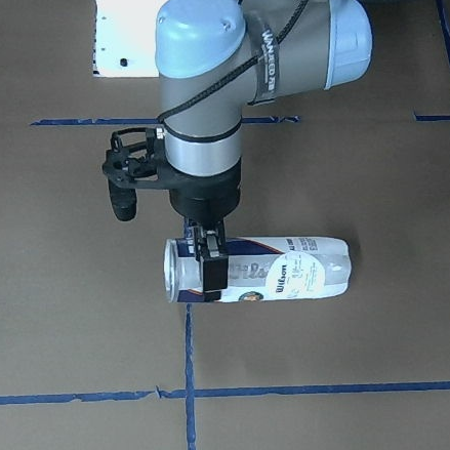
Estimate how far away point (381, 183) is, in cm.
96.8
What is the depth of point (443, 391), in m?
0.85
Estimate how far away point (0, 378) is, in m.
0.83
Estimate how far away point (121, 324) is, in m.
0.87
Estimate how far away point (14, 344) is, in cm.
84.8
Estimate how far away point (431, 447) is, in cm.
81.8
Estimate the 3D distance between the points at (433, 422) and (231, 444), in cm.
23.9
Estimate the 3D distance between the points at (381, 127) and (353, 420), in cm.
43.3
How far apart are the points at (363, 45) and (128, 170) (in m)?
0.25
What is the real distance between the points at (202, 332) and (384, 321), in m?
0.23
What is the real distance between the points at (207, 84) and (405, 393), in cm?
44.3
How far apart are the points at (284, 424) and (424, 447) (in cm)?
16.4
